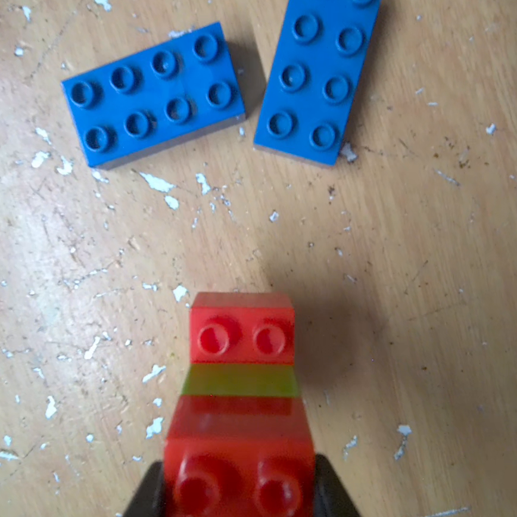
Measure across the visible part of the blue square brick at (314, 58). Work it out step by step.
Real span ≈ 3.1 cm
Edges: (276, 49), (361, 71)
Span in the image = √((361 - 276)² + (71 - 49)²) = 88 px
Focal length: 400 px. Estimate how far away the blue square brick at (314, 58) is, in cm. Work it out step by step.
Distance = focal length · real span / span in the image = 400 · 3.1 / 88 = 14.1 cm
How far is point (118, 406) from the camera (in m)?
0.19
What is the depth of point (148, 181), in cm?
17.1
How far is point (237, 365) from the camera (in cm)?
11.7
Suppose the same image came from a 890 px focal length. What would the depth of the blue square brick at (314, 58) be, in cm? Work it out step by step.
Distance = focal length · real span / span in the image = 890 · 3.1 / 88 = 31.4 cm
